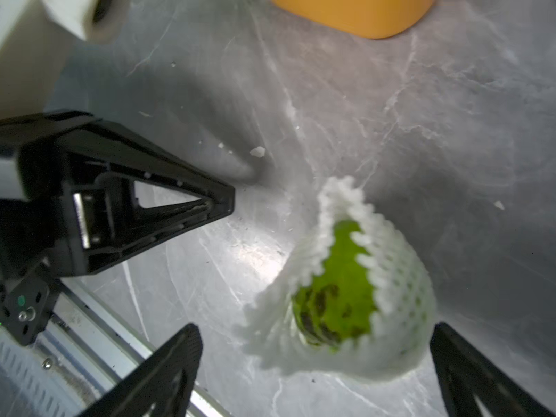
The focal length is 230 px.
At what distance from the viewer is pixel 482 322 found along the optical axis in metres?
0.136

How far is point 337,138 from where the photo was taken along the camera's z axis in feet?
0.567

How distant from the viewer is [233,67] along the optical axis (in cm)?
20.8

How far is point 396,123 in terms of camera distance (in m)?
0.157

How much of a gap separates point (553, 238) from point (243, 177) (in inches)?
8.51

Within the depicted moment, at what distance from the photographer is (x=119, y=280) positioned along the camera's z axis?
0.252 metres

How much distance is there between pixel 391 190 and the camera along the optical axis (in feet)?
0.517

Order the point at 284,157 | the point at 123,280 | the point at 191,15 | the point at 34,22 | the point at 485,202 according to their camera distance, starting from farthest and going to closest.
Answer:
the point at 123,280 > the point at 191,15 > the point at 284,157 > the point at 485,202 > the point at 34,22

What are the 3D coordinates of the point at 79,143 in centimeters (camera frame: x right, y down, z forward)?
(-8.9, -2.8, 11.9)

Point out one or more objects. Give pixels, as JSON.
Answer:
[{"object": "silver screw", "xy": [25, 316]}, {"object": "custard apple", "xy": [340, 278]}]

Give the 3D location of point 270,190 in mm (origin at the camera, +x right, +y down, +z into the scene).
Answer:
(-4, -14, 193)

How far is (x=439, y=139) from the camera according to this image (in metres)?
0.146

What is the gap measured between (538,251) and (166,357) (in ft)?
0.662

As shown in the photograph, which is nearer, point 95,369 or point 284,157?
point 284,157

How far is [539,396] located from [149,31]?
0.410 metres

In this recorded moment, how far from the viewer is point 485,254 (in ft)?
0.445

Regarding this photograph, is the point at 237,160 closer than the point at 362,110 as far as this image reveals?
No

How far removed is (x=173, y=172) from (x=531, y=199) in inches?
8.56
